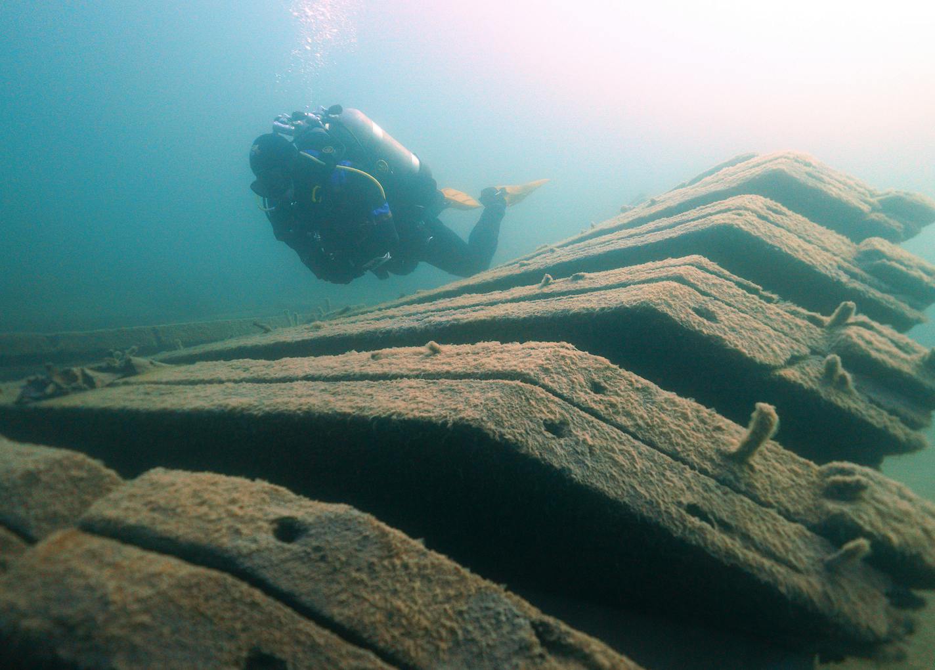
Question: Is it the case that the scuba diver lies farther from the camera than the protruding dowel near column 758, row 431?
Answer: yep

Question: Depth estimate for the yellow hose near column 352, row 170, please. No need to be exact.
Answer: around 1.96 metres

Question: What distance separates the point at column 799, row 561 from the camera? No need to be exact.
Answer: around 0.77 metres

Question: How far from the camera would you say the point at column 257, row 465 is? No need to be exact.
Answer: around 0.92 metres

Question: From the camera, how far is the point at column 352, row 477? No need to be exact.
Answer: around 0.86 metres

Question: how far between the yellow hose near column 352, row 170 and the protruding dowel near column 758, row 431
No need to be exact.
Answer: around 1.76 metres

